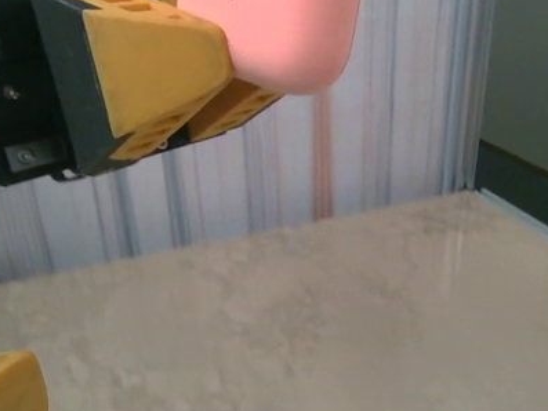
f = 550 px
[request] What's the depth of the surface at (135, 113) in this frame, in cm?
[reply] ~15.4 cm
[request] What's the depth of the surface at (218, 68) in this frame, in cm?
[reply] ~14.7 cm
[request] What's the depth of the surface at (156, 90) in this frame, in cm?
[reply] ~15.0 cm
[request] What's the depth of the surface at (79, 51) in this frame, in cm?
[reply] ~15.7 cm
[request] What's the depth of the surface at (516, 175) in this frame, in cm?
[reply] ~295.6 cm
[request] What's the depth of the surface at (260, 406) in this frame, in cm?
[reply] ~49.1 cm
